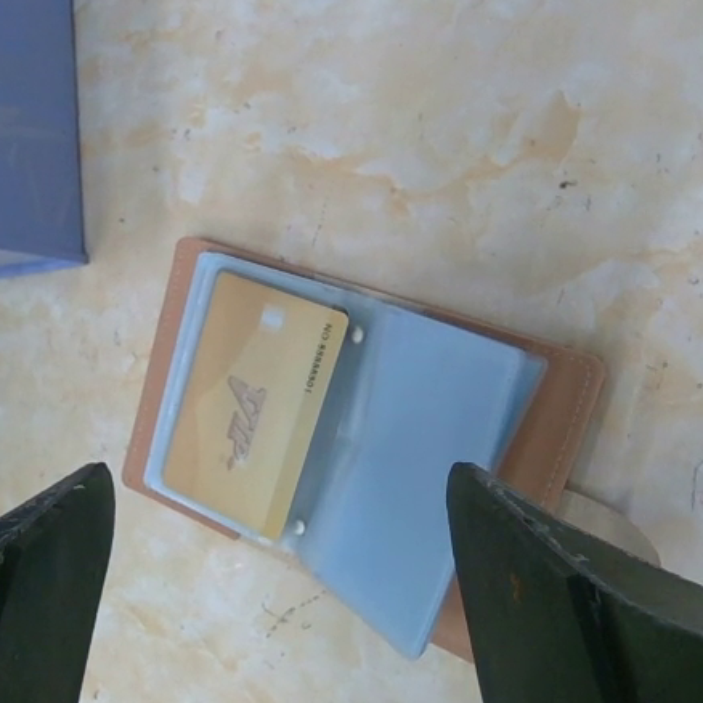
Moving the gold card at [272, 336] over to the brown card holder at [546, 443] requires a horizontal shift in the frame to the right.
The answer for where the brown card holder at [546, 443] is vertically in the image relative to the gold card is down.
